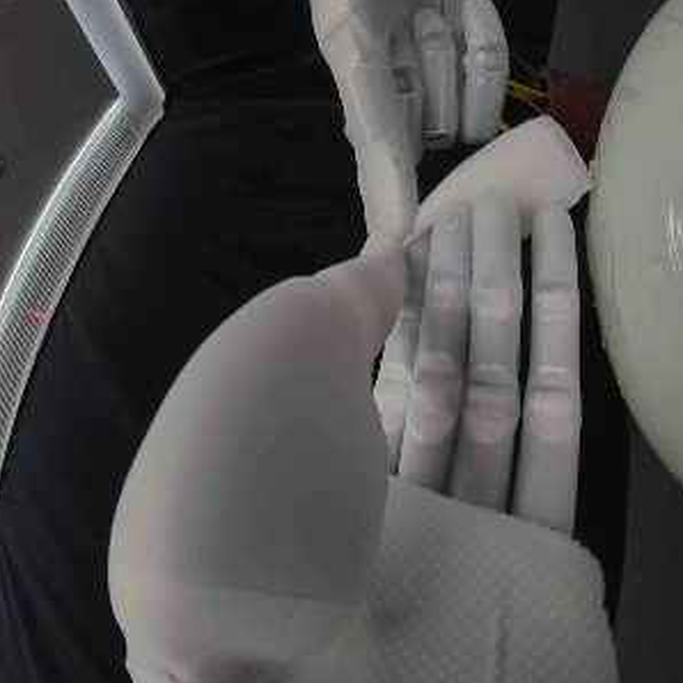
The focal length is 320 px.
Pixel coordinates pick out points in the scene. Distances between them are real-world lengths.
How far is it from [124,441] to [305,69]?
3.656 ft

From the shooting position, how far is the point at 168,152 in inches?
41.57

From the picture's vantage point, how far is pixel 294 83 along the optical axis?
957mm

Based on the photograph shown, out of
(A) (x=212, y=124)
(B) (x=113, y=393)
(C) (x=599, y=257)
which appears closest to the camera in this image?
(C) (x=599, y=257)

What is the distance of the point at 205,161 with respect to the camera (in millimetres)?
970

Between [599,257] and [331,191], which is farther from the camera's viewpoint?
[331,191]

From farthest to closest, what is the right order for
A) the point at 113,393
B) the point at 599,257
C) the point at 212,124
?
the point at 212,124, the point at 113,393, the point at 599,257

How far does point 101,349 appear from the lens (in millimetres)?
818

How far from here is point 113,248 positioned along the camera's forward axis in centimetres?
95.6

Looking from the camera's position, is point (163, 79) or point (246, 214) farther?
point (163, 79)

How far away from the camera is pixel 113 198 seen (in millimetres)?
1062

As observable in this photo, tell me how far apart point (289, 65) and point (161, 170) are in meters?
0.589

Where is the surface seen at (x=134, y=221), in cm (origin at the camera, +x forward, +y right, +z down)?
(97.2, -76.9, -35.3)

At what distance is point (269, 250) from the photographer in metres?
0.782

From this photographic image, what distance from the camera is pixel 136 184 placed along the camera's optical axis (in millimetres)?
1045

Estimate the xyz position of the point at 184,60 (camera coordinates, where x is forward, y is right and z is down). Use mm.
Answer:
(1028, -675, -966)

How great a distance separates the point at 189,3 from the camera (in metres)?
0.817

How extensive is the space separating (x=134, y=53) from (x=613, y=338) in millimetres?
1644

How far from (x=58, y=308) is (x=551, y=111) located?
151.3 cm

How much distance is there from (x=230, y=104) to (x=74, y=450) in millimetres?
1139

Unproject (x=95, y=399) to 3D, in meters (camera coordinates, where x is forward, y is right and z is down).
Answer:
(0.765, -0.743, 0.149)

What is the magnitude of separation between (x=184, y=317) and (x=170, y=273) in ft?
0.498

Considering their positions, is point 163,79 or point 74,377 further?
point 163,79
